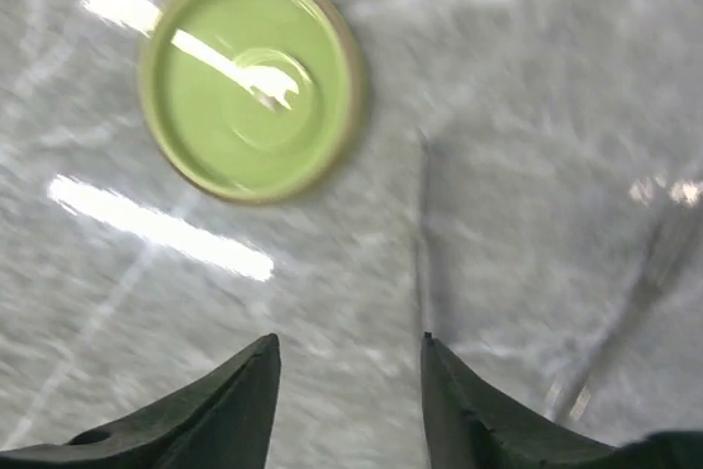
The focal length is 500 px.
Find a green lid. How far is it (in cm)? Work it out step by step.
Location: (250, 79)
Opposite edges: (142, 93), (362, 93)
Apparent size = 362 - 142 = 220 px
True size: about 11.1 cm
Depth = focal length * true size / apparent size = 500 * 11.1 / 220 = 25.2 cm
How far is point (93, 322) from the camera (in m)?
0.306
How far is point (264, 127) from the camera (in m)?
0.247
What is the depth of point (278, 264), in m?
0.280
